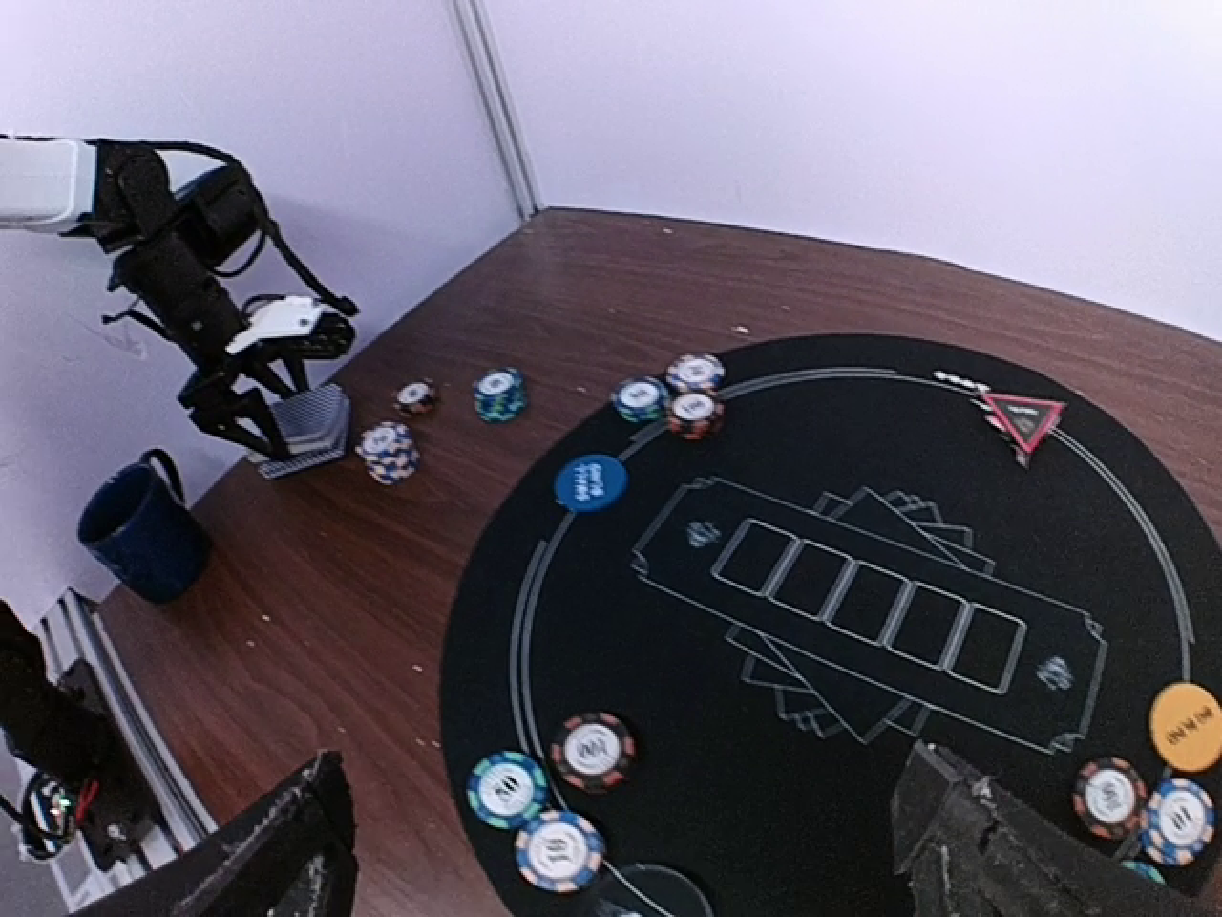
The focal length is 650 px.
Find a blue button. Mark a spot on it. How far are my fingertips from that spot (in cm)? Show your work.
Where the fingertips would meet: at (631, 800), depth ≈ 9.2 cm
Blue button: at (592, 482), depth ≈ 42.9 cm
Ahead = object depth - fingertip depth = 42.9 - 9.2 = 33.7 cm
Right of the fingertips ≈ -2.0 cm
Down from the fingertips ≈ -3.5 cm
Total distance = √(ahead² + right² + down²) = √(33.7² + (-2.0)² + (-3.5)²) = 33.9 cm
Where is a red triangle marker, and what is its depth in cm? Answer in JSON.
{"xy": [1028, 419], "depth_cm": 37.9}
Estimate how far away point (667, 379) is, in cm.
49.5
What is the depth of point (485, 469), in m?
0.469
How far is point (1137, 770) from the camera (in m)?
0.219
